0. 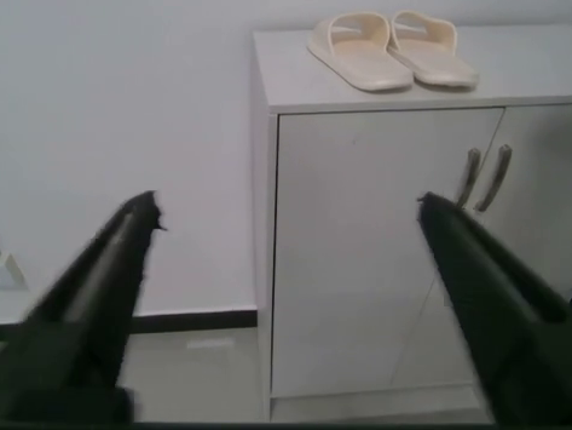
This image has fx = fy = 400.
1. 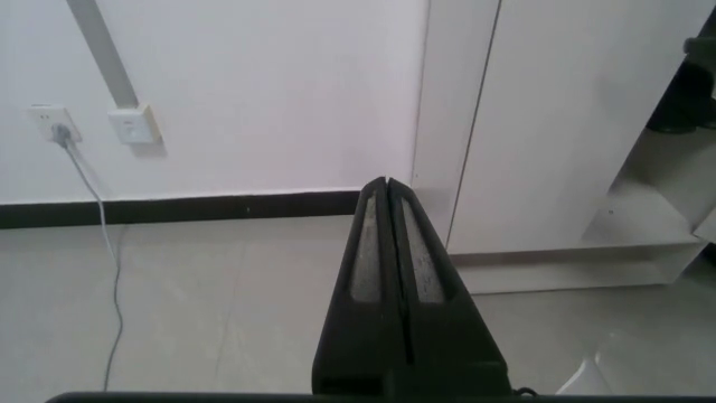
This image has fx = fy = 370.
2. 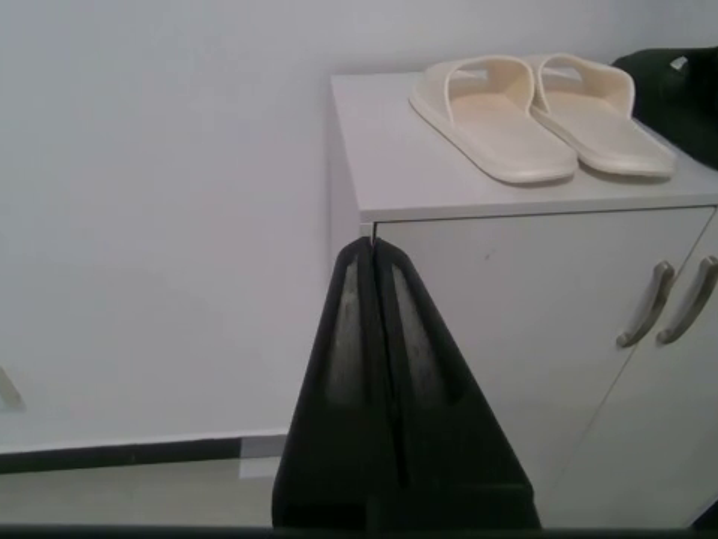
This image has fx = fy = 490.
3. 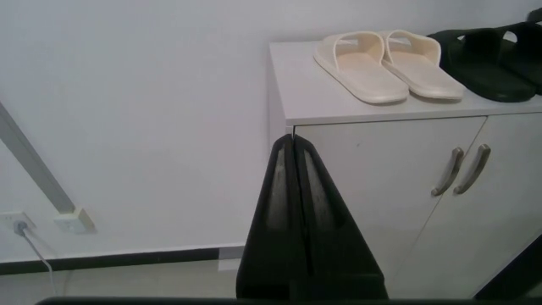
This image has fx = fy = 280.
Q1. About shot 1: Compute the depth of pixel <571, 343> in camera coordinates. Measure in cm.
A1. 57.7 cm, roughly.

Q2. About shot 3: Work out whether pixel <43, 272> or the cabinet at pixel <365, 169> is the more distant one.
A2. The farther one is pixel <43, 272>.

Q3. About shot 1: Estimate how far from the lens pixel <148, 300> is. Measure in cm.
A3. 61.5 cm from the camera.

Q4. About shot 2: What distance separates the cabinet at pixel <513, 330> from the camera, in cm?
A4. Somewhere near 34.4 cm.

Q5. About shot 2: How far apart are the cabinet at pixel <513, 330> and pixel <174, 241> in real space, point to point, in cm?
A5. 37.7 cm

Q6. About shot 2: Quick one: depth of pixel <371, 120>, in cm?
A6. The camera is 35.9 cm from pixel <371, 120>.

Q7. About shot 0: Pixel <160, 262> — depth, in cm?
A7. That's 73.7 cm.

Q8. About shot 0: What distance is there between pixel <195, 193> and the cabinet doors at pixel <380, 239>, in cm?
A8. Best guess: 33.4 cm.

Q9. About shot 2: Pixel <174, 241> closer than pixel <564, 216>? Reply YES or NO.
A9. NO.

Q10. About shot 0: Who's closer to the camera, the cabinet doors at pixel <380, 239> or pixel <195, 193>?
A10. The cabinet doors at pixel <380, 239> is in front.

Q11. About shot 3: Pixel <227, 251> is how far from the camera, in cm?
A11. It's about 80.4 cm away.

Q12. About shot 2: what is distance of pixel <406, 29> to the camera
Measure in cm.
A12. Looks like 44.6 cm.

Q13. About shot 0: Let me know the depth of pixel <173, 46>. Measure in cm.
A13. 51.4 cm from the camera.

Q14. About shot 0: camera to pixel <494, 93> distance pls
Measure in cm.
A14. The camera is 37.1 cm from pixel <494, 93>.

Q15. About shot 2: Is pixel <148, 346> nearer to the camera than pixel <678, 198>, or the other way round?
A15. Pixel <678, 198> is nearer.

